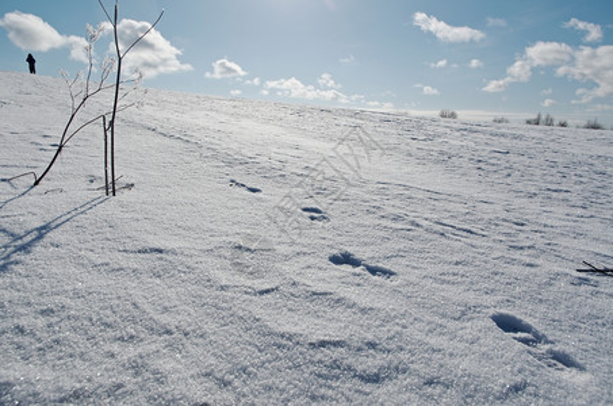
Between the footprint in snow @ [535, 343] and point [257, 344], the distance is 76 cm.
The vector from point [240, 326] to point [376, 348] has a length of 35 cm.
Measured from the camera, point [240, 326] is 92 cm away.
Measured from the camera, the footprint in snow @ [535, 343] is 100 cm away.
